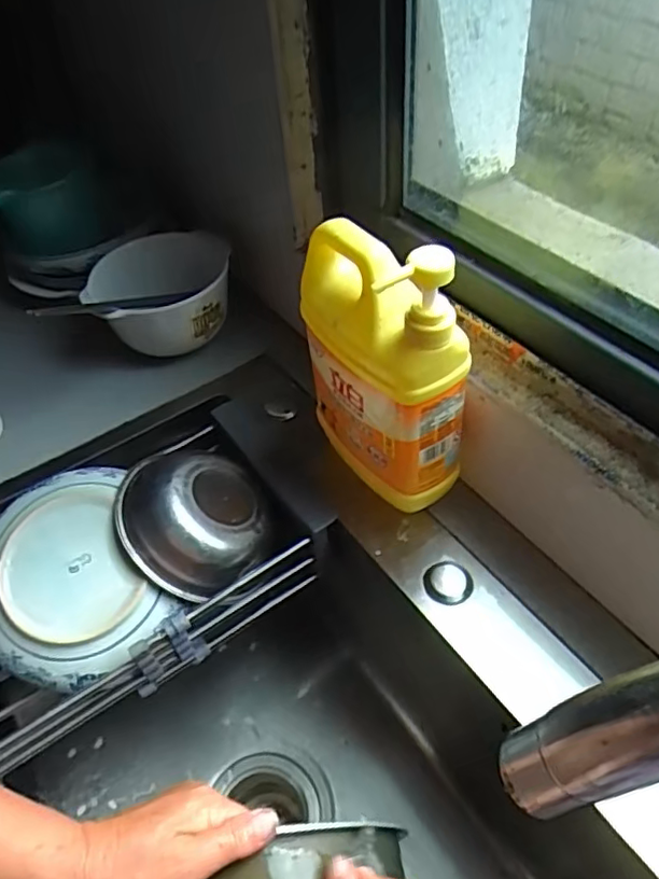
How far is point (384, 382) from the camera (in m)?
0.468
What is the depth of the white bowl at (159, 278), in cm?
71.5
